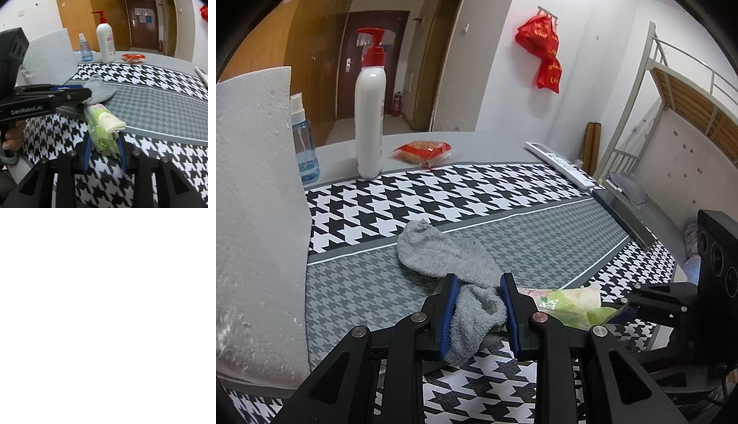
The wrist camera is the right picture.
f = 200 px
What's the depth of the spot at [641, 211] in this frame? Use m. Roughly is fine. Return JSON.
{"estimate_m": 1.13}

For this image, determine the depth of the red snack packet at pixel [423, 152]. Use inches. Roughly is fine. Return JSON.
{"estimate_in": 11}

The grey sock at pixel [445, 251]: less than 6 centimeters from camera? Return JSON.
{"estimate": false}

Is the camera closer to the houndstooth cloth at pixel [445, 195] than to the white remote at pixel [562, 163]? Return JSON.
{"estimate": true}

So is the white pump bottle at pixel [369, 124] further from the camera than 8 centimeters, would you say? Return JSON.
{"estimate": true}

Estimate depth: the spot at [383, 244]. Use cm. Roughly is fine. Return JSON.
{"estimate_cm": 17}

